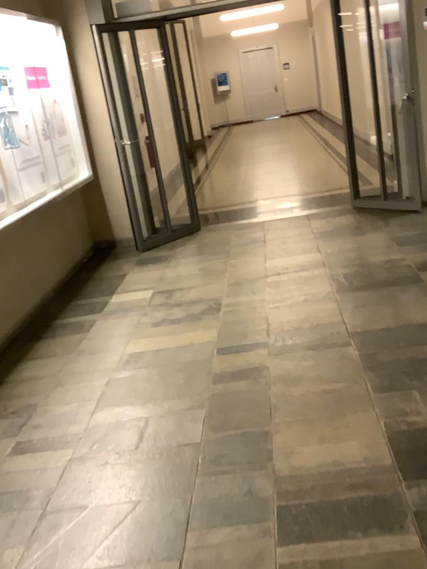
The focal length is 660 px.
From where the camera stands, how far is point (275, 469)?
101 inches

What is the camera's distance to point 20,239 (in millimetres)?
4718

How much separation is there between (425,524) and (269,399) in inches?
43.2

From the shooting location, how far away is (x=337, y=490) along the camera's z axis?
2382 millimetres

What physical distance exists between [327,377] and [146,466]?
1.01 meters

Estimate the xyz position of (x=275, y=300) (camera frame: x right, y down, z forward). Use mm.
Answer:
(411, 106, 4373)

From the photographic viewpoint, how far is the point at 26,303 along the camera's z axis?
4.73 m

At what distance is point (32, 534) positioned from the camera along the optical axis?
245 centimetres

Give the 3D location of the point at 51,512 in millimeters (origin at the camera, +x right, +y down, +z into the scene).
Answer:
(-616, 864, 2552)

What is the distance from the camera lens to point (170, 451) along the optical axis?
283 centimetres

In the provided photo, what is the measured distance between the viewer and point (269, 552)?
84.5 inches

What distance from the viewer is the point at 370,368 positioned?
3.24 meters

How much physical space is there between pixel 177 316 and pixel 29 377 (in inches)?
41.2

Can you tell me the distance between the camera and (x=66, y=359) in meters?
4.03

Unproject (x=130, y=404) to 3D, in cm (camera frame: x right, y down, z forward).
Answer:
(-41, 60, 330)
